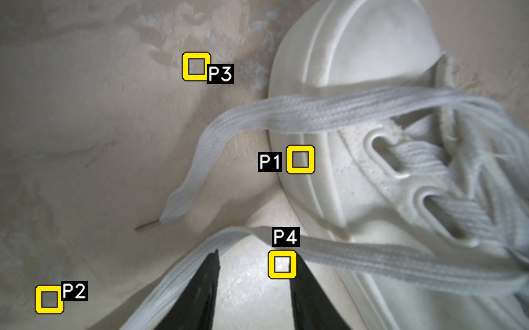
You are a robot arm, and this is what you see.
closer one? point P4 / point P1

point P1

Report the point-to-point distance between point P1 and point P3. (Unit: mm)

80

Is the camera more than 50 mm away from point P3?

Yes

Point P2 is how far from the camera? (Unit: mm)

100

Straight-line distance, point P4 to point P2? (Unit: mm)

134

